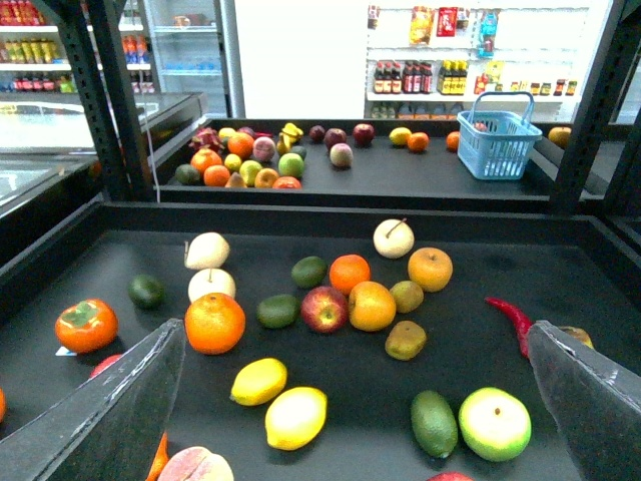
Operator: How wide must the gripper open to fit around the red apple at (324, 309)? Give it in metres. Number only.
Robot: 0.081
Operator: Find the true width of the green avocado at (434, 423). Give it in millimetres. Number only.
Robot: 55
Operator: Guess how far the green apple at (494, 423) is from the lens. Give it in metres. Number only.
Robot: 0.482
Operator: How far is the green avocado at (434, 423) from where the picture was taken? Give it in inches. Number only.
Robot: 19.9
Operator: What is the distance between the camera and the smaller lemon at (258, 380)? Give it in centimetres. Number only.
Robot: 56.0
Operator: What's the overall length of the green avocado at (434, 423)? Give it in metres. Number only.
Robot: 0.086
